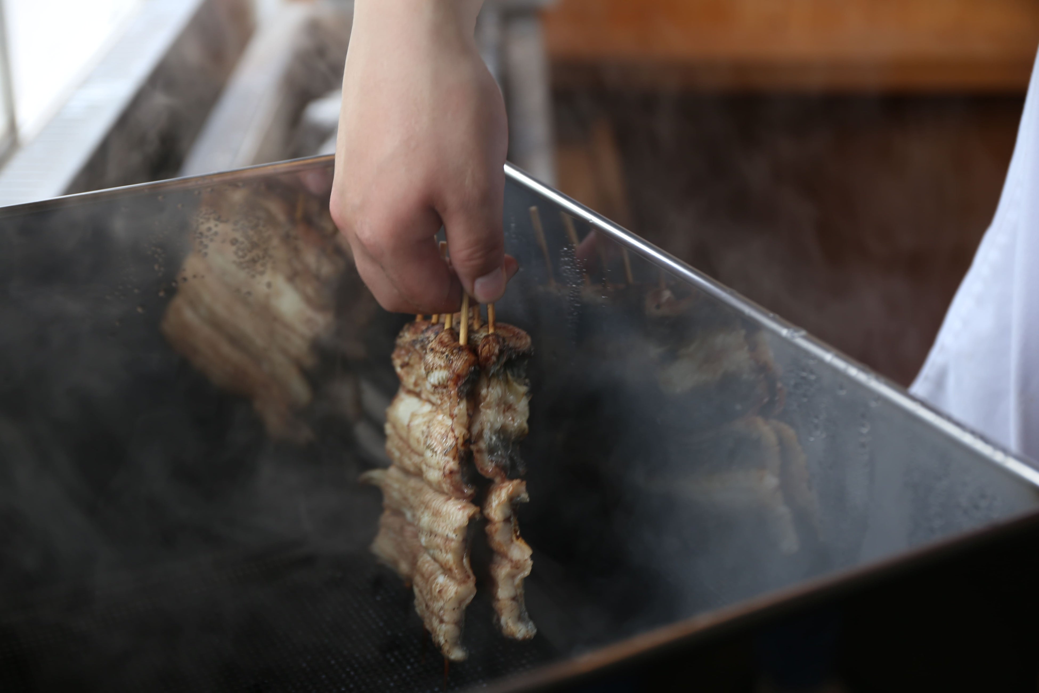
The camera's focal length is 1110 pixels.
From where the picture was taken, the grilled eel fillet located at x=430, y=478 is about 61 cm away.
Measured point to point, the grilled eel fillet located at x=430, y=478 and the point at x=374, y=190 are 17 cm apart.
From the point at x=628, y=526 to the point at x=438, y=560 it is 11 cm.
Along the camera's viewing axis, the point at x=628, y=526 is 63 cm out.
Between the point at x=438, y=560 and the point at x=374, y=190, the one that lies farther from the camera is the point at x=438, y=560.
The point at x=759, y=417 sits 56 cm from the camera.
